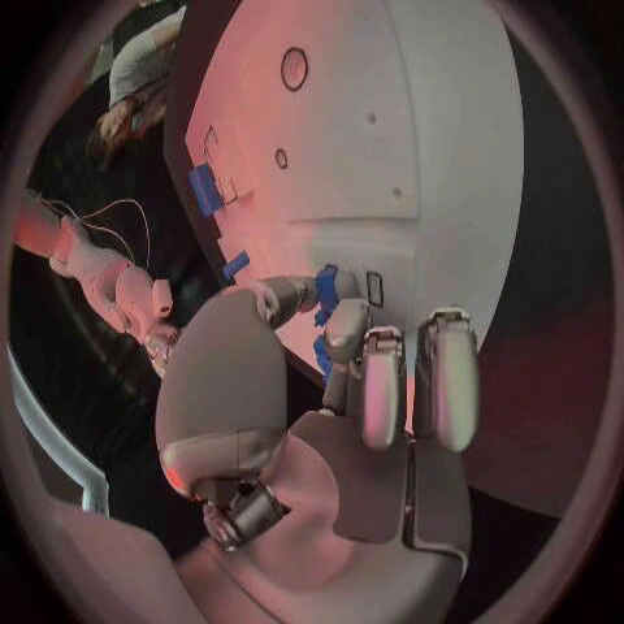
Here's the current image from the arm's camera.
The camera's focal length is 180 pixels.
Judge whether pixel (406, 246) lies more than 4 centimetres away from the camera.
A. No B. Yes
B
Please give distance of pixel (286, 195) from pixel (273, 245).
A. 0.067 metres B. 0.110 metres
A
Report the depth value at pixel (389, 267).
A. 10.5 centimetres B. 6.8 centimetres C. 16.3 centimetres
A
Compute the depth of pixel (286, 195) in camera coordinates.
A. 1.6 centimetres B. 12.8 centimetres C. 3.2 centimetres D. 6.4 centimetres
B
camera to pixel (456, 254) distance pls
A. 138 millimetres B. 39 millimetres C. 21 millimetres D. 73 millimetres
D
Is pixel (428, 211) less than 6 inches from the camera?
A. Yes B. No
A
